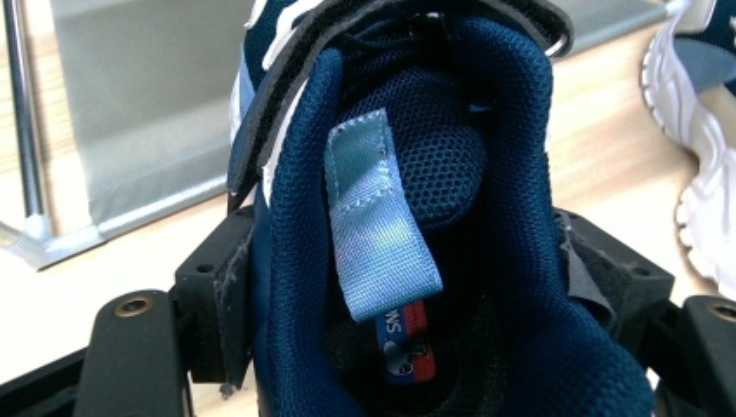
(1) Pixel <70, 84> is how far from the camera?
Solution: I'd say 25.2 centimeters.
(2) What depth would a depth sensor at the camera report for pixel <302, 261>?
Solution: 6.6 centimeters or so.
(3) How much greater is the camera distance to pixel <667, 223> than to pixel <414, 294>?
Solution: Around 15.3 centimeters deeper.
